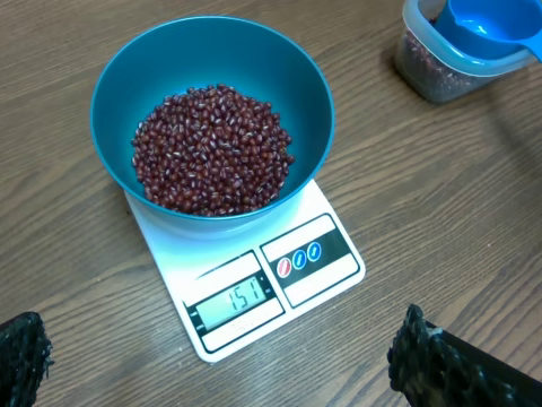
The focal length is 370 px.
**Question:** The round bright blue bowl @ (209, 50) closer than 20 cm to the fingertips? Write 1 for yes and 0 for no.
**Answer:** 0

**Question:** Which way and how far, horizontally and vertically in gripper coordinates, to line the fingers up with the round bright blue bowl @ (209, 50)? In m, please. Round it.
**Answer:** 0.01 left, 0.05 up

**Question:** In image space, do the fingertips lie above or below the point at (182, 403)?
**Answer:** above

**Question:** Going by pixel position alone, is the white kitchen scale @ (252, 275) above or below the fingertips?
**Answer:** above

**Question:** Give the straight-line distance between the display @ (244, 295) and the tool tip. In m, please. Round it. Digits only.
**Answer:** 0.20

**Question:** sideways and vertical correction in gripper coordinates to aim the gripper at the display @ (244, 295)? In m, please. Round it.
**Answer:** 0.01 right, 0.12 down

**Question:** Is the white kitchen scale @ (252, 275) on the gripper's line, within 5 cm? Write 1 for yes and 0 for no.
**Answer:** 0

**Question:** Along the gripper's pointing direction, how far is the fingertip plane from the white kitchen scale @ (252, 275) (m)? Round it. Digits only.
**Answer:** 0.17

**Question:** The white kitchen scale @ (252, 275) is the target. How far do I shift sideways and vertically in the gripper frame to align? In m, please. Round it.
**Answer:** 0.02 right, 0.11 down

